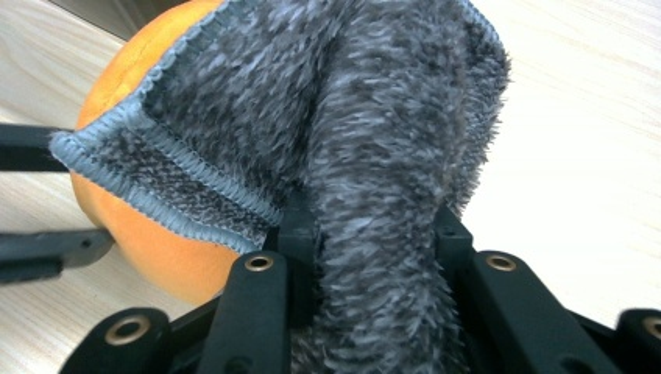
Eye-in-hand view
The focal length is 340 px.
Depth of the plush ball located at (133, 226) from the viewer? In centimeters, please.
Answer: 9.9
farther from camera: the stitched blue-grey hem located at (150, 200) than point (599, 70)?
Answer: nope
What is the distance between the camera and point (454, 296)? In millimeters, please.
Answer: 74
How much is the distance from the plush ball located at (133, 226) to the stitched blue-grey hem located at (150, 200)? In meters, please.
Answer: 0.024
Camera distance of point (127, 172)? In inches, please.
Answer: 3.1
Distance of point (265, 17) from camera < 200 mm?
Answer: yep
